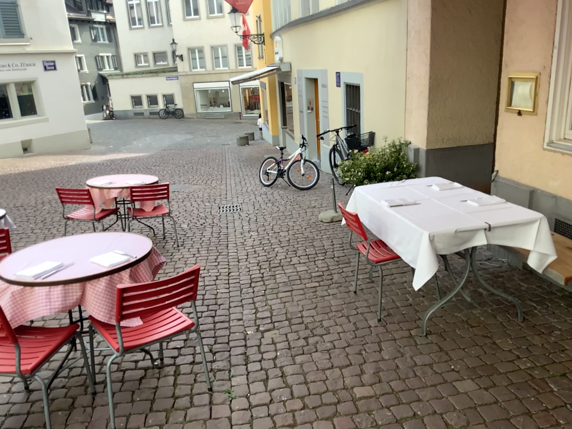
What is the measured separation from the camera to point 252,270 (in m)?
4.53

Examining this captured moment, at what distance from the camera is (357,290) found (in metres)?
3.79

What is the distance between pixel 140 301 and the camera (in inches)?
95.1

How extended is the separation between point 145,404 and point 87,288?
2.26 feet

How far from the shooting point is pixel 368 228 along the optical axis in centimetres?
369

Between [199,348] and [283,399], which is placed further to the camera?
[199,348]

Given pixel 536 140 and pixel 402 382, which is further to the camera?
pixel 536 140

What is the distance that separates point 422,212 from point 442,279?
26.1 inches

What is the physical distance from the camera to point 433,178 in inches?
157

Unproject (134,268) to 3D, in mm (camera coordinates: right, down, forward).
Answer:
(-807, 293, 2598)

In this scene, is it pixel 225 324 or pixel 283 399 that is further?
pixel 225 324

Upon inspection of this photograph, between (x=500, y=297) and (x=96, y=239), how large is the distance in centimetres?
280

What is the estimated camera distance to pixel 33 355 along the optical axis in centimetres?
236

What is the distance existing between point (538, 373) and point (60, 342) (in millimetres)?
2488

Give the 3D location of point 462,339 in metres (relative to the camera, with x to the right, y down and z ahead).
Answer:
(1.11, 0.76, 2.88)

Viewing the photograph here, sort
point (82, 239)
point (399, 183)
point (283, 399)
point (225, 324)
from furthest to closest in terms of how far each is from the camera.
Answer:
1. point (399, 183)
2. point (225, 324)
3. point (82, 239)
4. point (283, 399)

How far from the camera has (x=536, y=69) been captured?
3570 millimetres

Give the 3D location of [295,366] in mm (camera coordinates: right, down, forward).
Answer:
(81, 892, 2781)

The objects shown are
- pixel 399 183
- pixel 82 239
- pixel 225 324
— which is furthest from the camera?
pixel 399 183

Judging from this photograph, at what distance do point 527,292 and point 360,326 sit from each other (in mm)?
1285

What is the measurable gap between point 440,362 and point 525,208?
5.19 feet

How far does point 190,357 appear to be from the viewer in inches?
118

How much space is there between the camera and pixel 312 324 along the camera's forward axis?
10.9 ft
